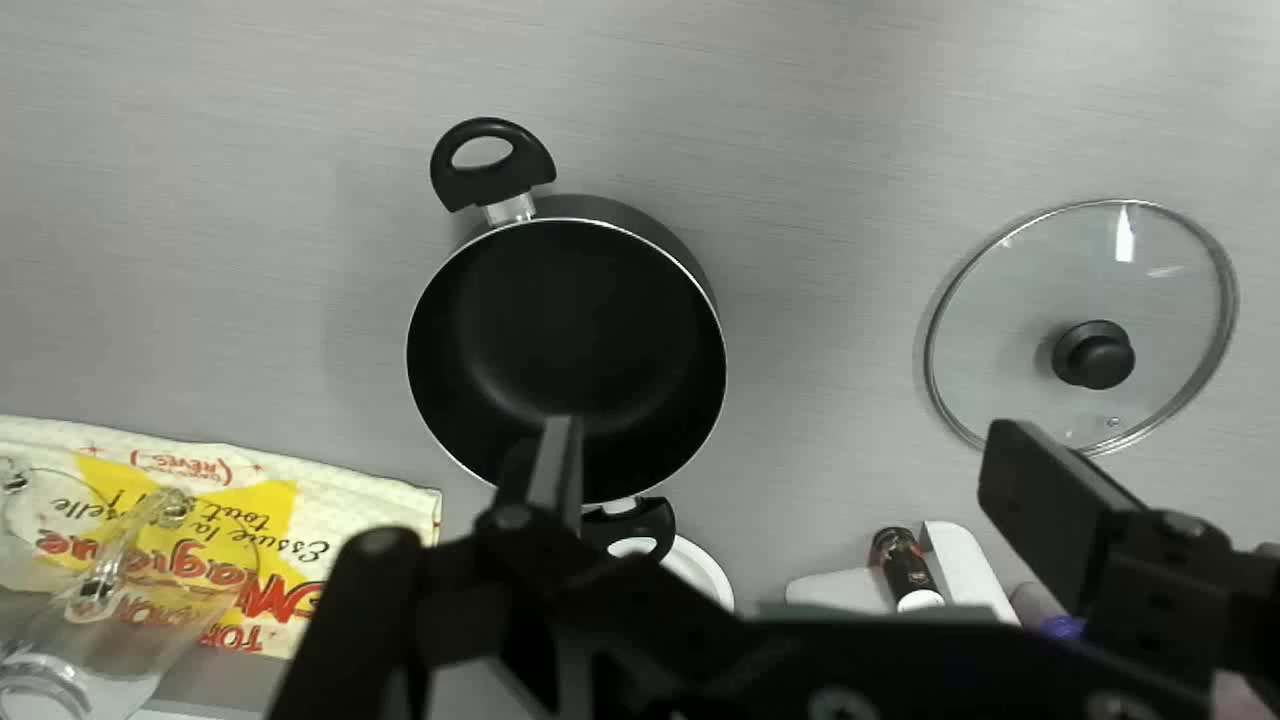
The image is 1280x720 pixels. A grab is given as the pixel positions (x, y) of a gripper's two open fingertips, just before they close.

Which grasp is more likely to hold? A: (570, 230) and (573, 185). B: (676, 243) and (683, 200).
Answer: A

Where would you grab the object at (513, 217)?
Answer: [[537, 249], [580, 168]]

